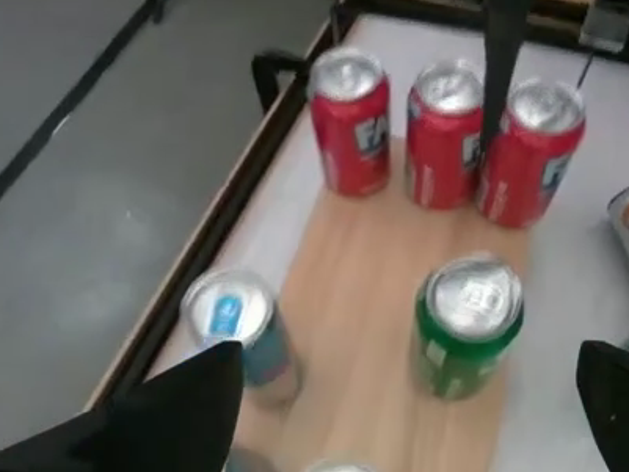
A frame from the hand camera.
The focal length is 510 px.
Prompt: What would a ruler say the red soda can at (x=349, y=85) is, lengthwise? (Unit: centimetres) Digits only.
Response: 12.4

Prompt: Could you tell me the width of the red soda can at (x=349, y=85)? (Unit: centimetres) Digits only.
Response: 5.9

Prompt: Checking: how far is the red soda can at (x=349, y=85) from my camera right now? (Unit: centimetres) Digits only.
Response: 37.2

